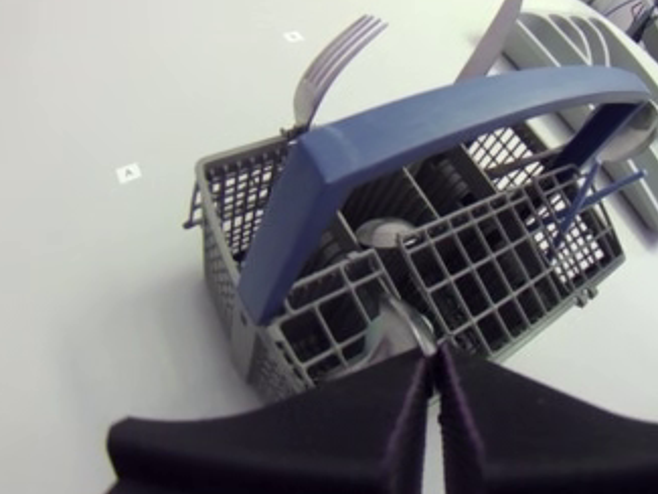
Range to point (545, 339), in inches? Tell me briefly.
In camera coordinates, point (545, 339) has a depth of 13.7 in.
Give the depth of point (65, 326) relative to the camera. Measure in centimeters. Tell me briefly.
The camera is separated from point (65, 326) by 26.6 cm.
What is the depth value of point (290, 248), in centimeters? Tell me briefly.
The estimated depth of point (290, 248) from the camera is 13.4 cm.
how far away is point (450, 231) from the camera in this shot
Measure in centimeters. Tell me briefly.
Measured from the camera, point (450, 231) is 20.6 cm away.
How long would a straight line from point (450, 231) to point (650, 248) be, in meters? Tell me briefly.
A straight line from point (450, 231) to point (650, 248) would be 0.395 m long.
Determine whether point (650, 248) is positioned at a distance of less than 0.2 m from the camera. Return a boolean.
false
